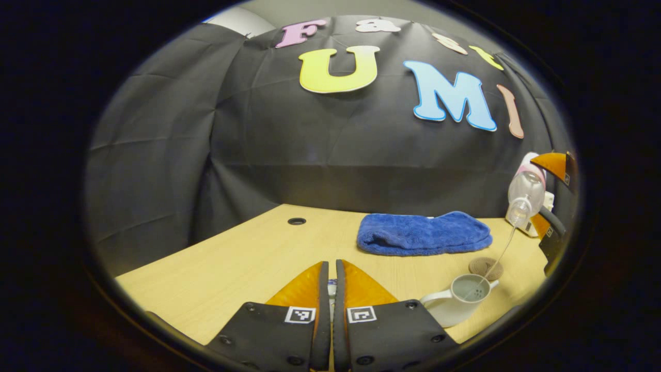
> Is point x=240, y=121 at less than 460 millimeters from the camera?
no
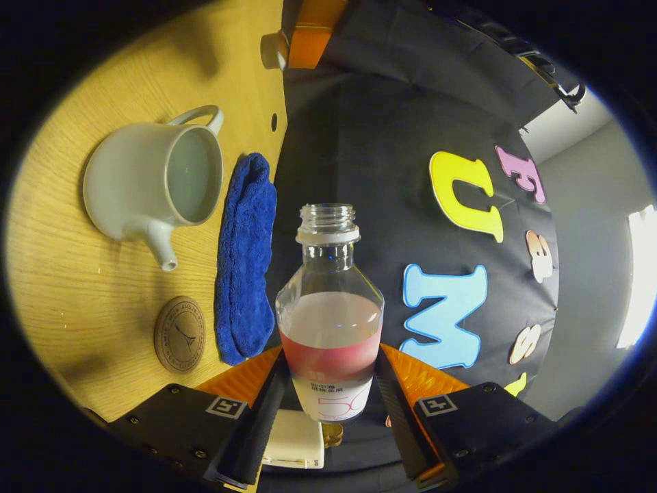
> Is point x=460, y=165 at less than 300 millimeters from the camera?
no
